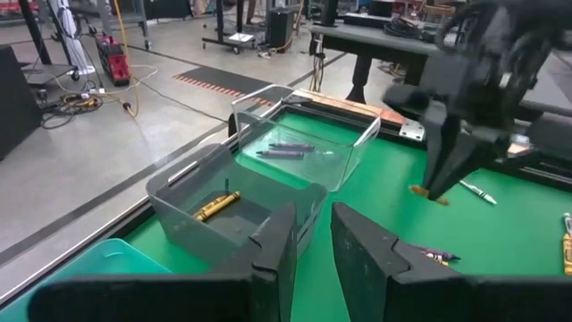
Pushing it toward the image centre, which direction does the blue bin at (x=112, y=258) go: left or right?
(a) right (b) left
(a)
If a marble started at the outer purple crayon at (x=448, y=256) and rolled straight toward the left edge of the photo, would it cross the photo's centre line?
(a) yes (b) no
(a)
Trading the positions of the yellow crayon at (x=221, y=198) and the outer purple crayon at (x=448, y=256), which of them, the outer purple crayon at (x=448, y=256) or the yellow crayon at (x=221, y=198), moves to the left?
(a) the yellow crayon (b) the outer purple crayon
(b)
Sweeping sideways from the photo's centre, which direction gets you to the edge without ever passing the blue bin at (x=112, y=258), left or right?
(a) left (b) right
(b)
